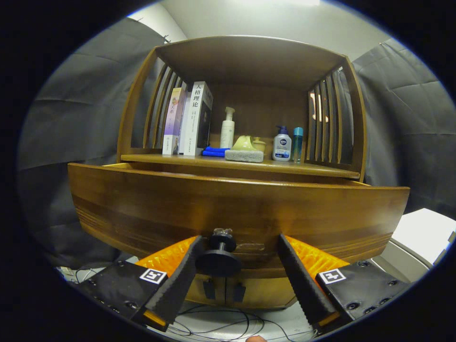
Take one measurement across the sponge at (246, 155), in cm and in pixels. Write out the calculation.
Real span ≈ 7.4 cm
Edge pixels: (224, 155), (263, 156)
Span in the image = √((263 - 224)² + (156 - 155)²) = 39 px
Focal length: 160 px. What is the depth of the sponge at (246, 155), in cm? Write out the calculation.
Distance = focal length · real span / span in the image = 160 · 7.4 / 39 = 30.4 cm
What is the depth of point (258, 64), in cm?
39.3
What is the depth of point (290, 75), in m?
0.44
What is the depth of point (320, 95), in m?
0.44
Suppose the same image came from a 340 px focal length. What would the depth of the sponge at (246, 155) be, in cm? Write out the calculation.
Distance = focal length · real span / span in the image = 340 · 7.4 / 39 = 64.5 cm
